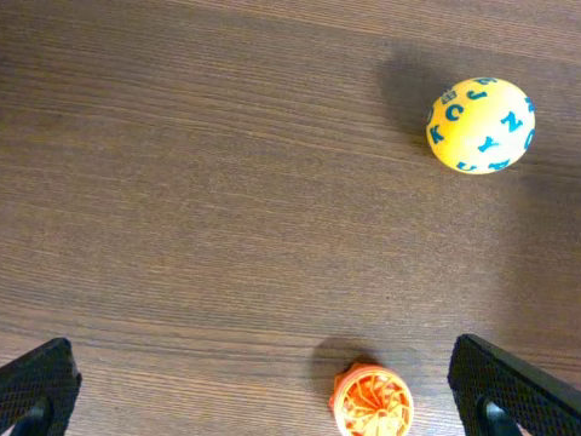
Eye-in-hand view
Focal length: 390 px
Of the yellow ball and the orange toy, the one with less distance to the fingertips is the orange toy.
